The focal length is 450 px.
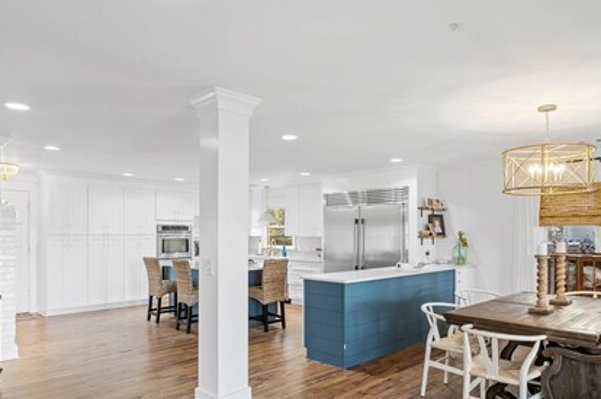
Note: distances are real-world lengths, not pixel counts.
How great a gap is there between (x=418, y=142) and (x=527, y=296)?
2.01 meters

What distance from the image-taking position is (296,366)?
177 inches

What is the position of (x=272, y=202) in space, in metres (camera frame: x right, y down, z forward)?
(-0.56, 0.08, 9.47)

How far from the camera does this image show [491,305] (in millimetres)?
3602

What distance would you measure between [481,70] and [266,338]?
4.21m

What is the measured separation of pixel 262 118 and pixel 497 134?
2.40 m

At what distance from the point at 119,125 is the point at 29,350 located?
3.01m

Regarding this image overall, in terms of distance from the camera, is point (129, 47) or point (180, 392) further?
point (180, 392)

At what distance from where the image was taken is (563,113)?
369 centimetres

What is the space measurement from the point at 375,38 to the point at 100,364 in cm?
424

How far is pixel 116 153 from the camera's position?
593cm

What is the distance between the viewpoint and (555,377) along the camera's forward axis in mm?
2701

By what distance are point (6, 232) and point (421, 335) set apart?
4.91 m

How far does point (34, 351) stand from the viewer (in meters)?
5.34

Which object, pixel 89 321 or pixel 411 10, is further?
pixel 89 321

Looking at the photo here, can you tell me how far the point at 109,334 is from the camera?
20.1 ft

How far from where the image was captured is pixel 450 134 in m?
4.55

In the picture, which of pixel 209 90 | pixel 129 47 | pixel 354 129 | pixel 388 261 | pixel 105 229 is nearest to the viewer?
pixel 129 47

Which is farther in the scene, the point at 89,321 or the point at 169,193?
the point at 169,193

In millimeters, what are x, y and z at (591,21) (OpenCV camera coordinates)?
(1428, -873, 2122)

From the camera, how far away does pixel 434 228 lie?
6.48 meters

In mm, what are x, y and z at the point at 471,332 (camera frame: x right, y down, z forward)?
(1152, 900, 2878)

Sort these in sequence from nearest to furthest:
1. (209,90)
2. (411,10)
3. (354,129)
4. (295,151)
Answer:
(411,10) < (209,90) < (354,129) < (295,151)
